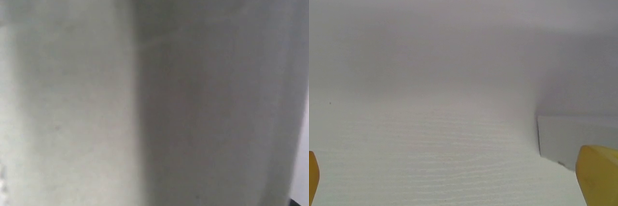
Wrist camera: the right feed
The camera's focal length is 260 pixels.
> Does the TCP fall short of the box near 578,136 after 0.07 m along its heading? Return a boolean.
true
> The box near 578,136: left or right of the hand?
Right, that's it.
